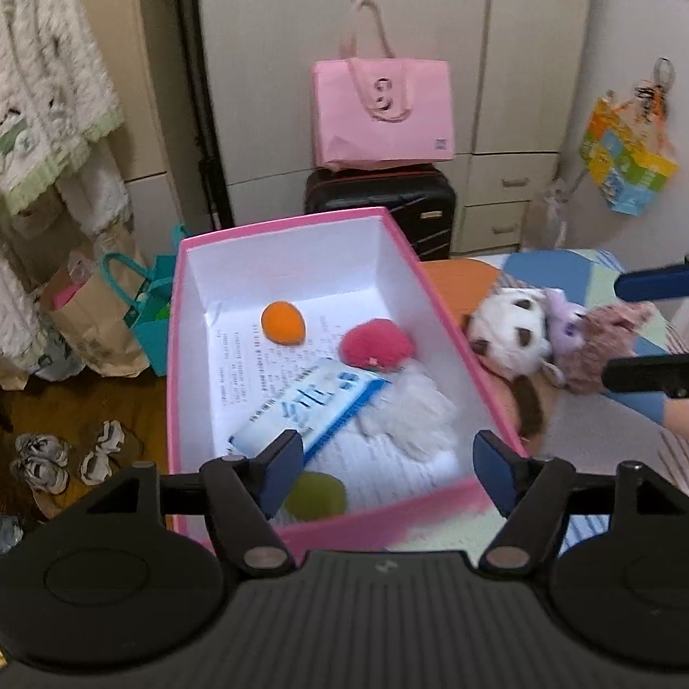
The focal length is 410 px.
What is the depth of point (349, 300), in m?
0.456
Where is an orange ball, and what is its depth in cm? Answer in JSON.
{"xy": [283, 324], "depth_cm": 39.5}
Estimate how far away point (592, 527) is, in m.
0.292
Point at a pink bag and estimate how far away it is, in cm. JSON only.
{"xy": [382, 117], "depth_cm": 83.2}
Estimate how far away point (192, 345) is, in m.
0.330
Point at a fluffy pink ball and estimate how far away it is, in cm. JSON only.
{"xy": [377, 346], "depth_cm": 37.1}
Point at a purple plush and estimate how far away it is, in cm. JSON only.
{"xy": [565, 321], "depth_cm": 40.3}
